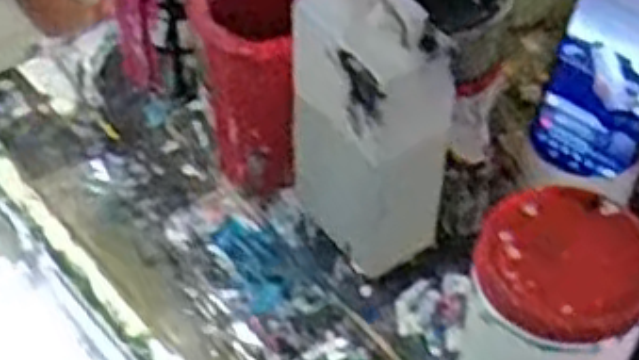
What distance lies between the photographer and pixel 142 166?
2.925 feet

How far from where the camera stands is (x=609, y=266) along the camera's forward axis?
624 mm

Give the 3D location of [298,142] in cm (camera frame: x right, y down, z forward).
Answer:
(-1.4, -2.6, 78.6)

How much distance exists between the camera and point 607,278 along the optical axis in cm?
62.1

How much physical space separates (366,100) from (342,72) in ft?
0.087

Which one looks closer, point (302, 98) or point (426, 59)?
point (426, 59)

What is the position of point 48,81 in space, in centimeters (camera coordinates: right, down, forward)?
(-22.6, -8.1, 95.0)

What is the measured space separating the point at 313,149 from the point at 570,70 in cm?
18.0

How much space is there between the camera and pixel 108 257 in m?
0.817

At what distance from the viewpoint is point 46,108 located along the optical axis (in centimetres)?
93.3

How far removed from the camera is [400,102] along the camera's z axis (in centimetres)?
67.1

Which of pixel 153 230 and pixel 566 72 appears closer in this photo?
pixel 566 72

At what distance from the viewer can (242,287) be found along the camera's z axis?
0.815 meters

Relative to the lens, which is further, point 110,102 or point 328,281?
point 110,102

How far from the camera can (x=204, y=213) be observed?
0.860 meters

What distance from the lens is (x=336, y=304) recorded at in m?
0.795

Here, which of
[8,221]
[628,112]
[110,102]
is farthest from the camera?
[110,102]

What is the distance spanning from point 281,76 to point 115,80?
0.749 ft

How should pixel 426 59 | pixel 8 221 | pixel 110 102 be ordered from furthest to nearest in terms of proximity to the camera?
1. pixel 110 102
2. pixel 8 221
3. pixel 426 59

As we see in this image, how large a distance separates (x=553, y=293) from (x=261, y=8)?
0.993ft

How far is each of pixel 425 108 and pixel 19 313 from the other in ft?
1.084

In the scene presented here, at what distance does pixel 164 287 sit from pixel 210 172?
11.1cm

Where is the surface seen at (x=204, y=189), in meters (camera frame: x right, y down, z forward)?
(-0.089, 0.007, 0.875)
